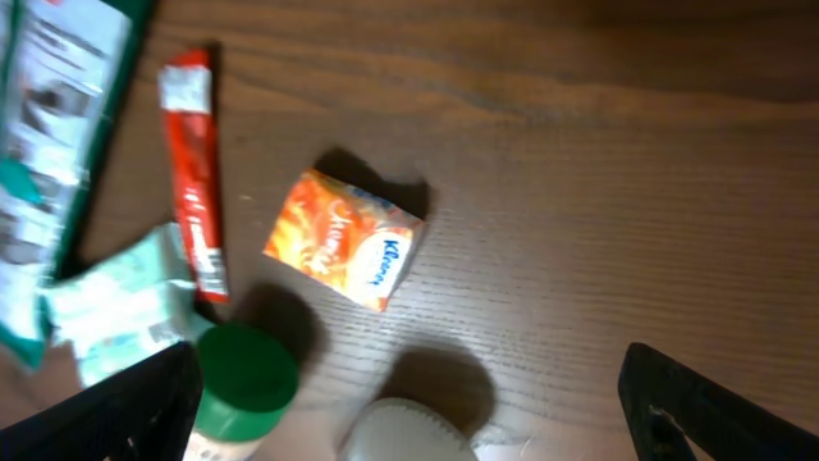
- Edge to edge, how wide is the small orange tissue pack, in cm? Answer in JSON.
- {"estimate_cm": 7.1}
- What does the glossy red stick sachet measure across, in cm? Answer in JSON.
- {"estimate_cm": 2.6}
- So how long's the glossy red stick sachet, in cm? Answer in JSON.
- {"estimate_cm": 15.1}
